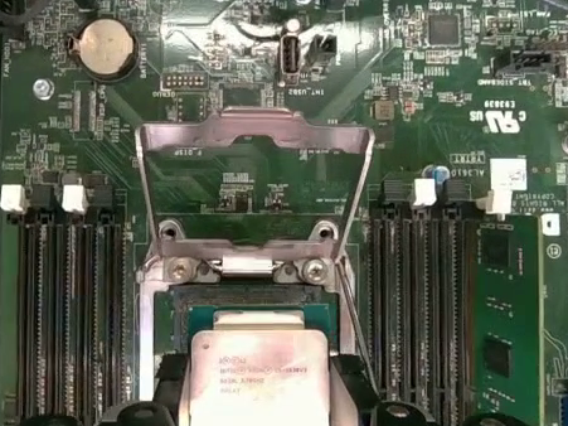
Question: the depth at the coin battery in inches?
Answer: approximately 7 in

Question: what is distance of the cpu cover to the camera
Give it in inches.
Answer: approximately 5 in

Question: More than 2 in wide: is that true of the coin battery? True or false?
Answer: false

